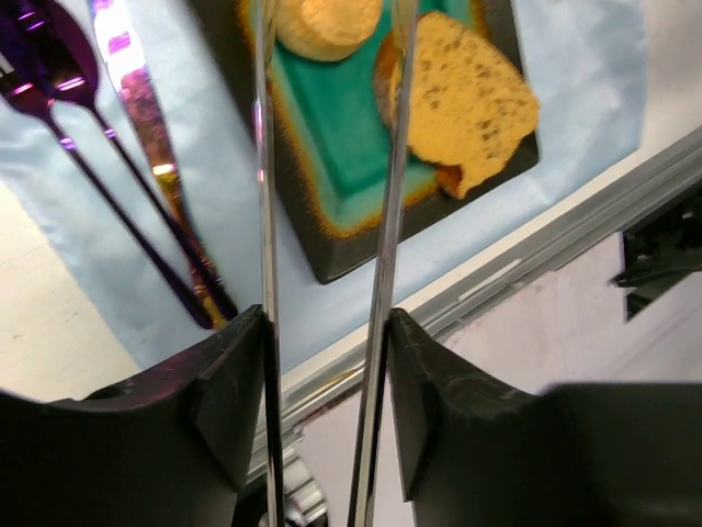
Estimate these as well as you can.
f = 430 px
The pale blue cloth at (584, 46) is positioned to the gripper's right.
The dark square plate at (332, 137) lies roughly 171 mm from the fingertips.
The lateral move that lines the hand up with the bread slice at (320, 30) is 8 mm to the left.
Depth-wise, along the approach, the pale blue cloth at (584, 46) lies in front of the fingers by 285 mm.
